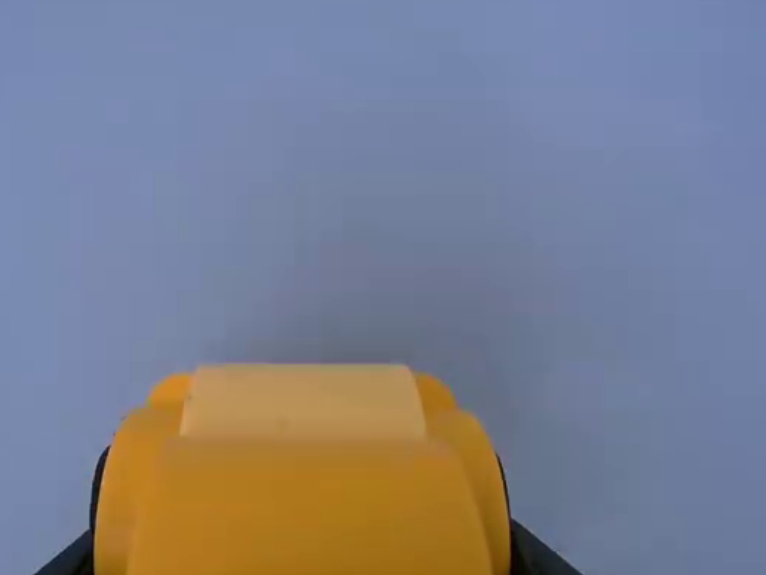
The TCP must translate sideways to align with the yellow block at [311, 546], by 0.1 centimeters right.
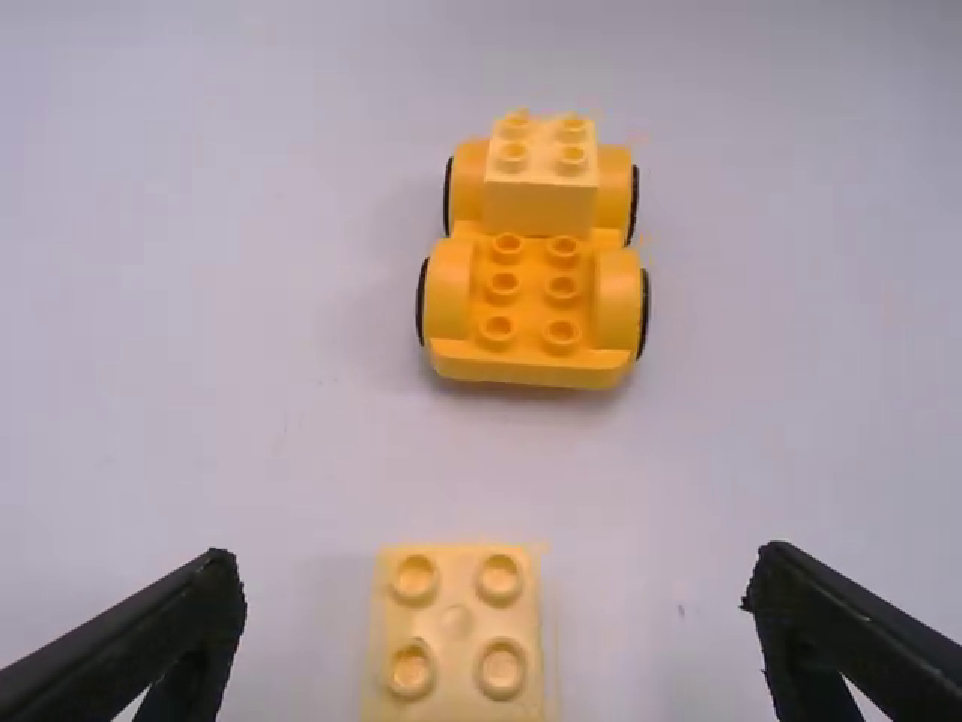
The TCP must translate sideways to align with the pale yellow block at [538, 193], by 1.2 centimeters right.
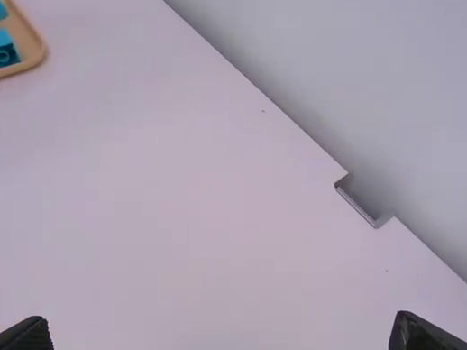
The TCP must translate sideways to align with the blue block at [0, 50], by 24.3 centimeters left.
